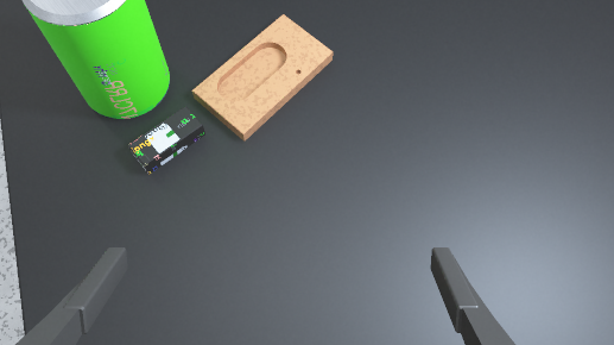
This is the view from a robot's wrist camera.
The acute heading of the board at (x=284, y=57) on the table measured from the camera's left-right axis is 48°.
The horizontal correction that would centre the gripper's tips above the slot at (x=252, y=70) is 7.9 in.
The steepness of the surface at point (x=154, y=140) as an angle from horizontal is 0°.
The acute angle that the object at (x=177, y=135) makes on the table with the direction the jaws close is 41°.
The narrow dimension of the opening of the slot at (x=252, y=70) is 1.1 in.
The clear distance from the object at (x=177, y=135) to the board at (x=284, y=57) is 0.5 in.
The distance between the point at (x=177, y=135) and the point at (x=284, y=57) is 4.3 in.
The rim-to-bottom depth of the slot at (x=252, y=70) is 0.3 in.
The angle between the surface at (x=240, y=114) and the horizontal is 0°.
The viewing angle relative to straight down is 23°.
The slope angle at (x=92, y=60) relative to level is 90°.
